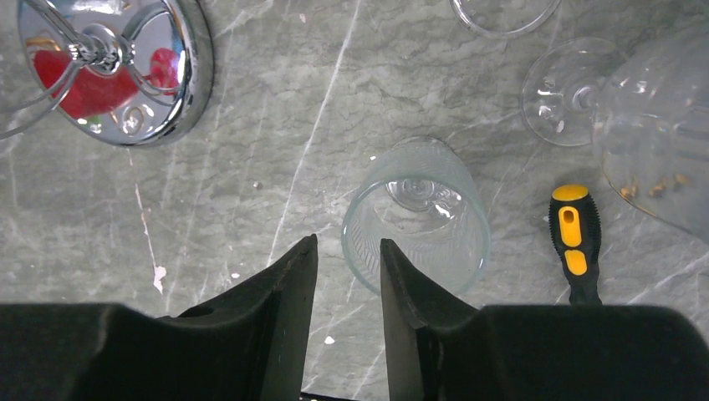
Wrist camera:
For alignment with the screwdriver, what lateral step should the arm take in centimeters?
Just about 14.4 cm to the right.
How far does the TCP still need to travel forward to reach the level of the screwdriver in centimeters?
I'd say 5.8 cm.
